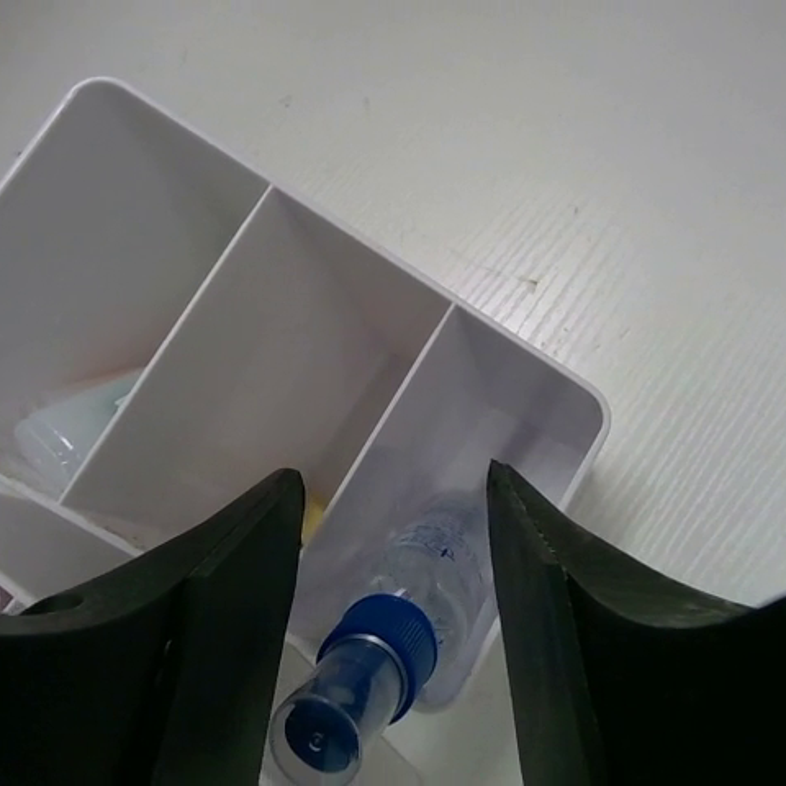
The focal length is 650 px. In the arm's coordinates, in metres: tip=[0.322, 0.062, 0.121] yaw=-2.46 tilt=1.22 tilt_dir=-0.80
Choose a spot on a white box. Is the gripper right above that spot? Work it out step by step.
White box: pixel (128, 246)
Going straight down, the gripper lands at: (457, 527)
Gap right in the picture: about -0.075 m
Gap up in the picture: about 0.070 m
Picture right, in the arm's axes = (cos(yaw), sin(yaw)) = (cos(-2.46), sin(-2.46)) = (-0.777, -0.630)
Picture up, in the arm's axes = (-sin(yaw), cos(yaw)) = (0.630, -0.777)
Move = gap right * picture right + gap up * picture up = -0.075 * (-0.777, -0.630) + 0.070 * (0.630, -0.777) = (0.102, -0.007) m
Target = tip + move = (0.322, 0.062) + (0.102, -0.007) = (0.424, 0.055) m
Length of the move = sqrt(0.102^2 + (-0.007)^2) = 0.102 m
Lined up (within 0.02 m)? 0.102 >= 0.02, so no
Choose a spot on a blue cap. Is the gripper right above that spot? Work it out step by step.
Blue cap: pixel (387, 618)
Going straight down, the gripper lands at: (457, 527)
Gap right in the picture: about -0.004 m
Gap up in the picture: about -0.029 m
Picture right, in the arm's axes = (cos(yaw), sin(yaw)) = (cos(-2.46), sin(-2.46)) = (-0.777, -0.630)
Picture up, in the arm's axes = (-sin(yaw), cos(yaw)) = (0.630, -0.777)
Move = gap right * picture right + gap up * picture up = -0.004 * (-0.777, -0.630) + (-0.029) * (0.630, -0.777) = (-0.015, 0.025) m
Target = tip + move = (0.322, 0.062) + (-0.015, 0.025) = (0.307, 0.087) m
Length of the move = sqrt((-0.015)^2 + 0.025^2) = 0.029 m
Lined up (within 0.02 m)? 0.029 >= 0.02, so no
